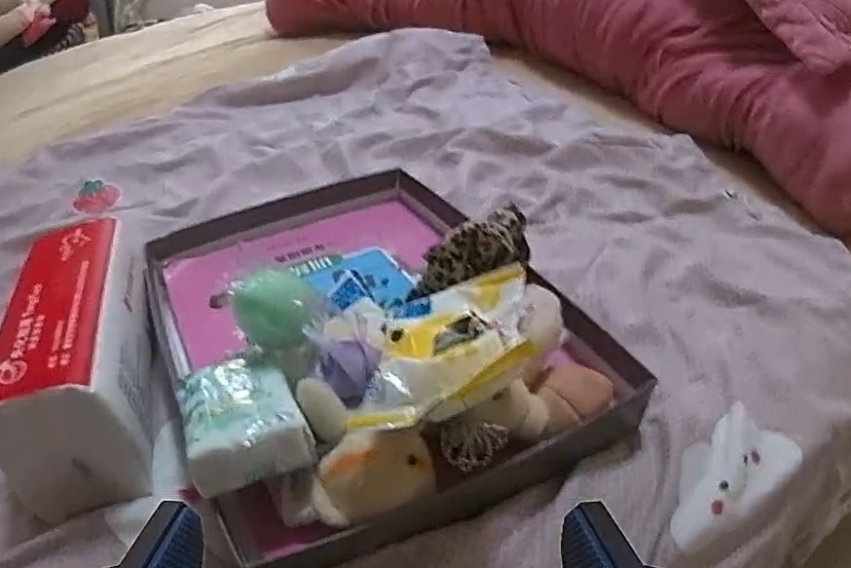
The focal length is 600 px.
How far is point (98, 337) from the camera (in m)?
0.278
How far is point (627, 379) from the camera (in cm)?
31.0
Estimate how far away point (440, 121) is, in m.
0.645
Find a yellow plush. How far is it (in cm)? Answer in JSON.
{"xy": [379, 469], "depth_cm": 24.7}
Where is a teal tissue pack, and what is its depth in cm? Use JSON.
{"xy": [242, 425], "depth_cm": 24.8}
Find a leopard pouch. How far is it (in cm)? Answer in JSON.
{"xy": [481, 254], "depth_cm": 32.3}
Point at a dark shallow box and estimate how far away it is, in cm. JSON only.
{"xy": [593, 439], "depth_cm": 28.7}
